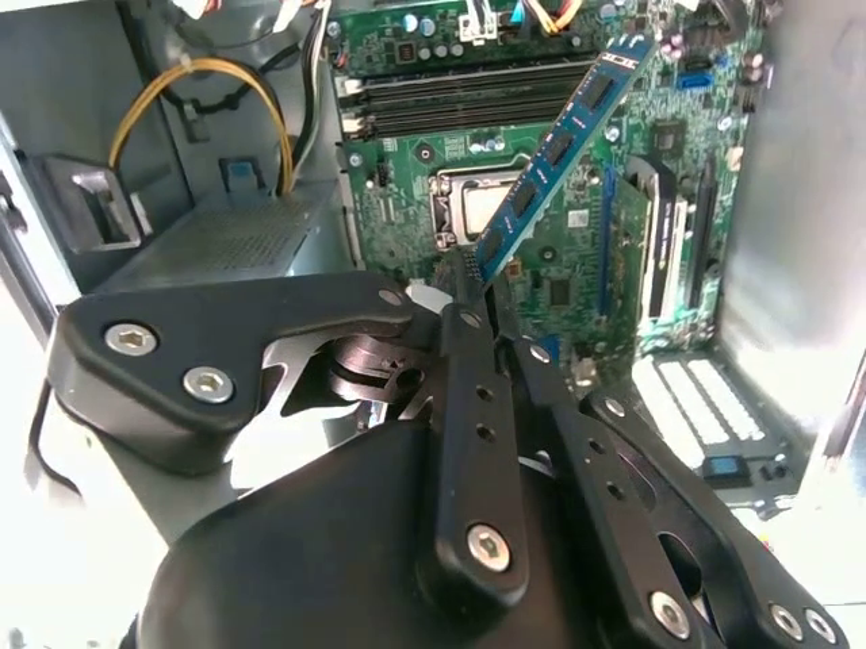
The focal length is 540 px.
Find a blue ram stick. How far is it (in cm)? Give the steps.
Position in the image: (612, 75)
Opposite edges: (479, 268), (640, 35)
Span in pixels = √((640 − 479)² + (268 − 35)²) = 283 px
Real span ≈ 7.6 cm
Distance from the camera = focal length × real span / span in pixels = 540 × 7.6 / 283 = 14.5 cm
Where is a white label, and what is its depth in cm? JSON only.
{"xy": [578, 217], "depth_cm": 34.7}
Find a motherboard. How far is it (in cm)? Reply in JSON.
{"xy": [452, 87], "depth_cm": 30.1}
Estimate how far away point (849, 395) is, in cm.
23.0
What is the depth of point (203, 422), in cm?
7.0
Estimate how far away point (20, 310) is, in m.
0.205
